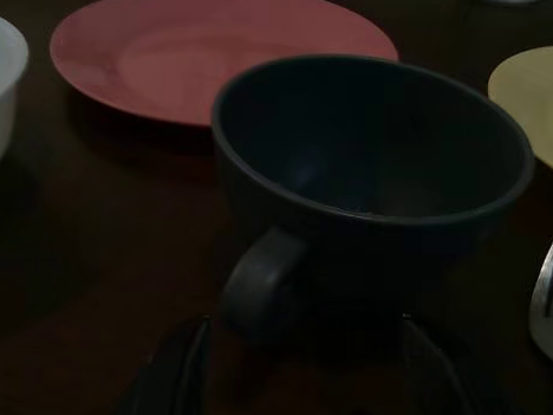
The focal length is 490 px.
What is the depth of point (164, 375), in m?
0.081
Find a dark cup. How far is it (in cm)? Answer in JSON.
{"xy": [368, 172], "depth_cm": 20.1}
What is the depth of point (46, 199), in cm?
21.7
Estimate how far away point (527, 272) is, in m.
0.199
